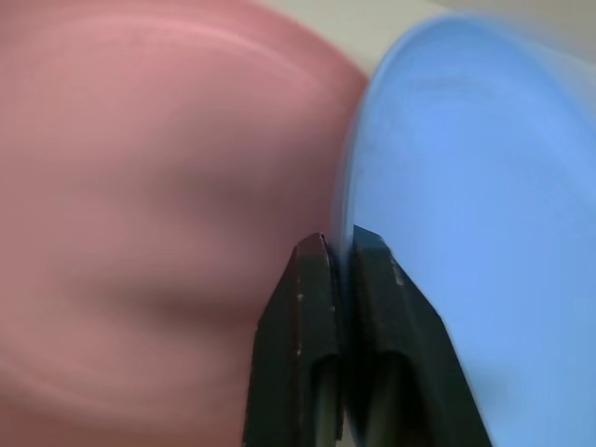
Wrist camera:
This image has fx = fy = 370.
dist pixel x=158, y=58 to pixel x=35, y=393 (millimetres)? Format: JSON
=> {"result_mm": 142}
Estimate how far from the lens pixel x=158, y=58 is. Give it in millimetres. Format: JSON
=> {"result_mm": 170}
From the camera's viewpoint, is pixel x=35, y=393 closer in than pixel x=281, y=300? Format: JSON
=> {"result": false}
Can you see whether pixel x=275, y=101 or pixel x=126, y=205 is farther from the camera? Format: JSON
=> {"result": "pixel x=275, y=101"}
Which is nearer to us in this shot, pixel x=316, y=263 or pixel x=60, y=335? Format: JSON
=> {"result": "pixel x=316, y=263"}
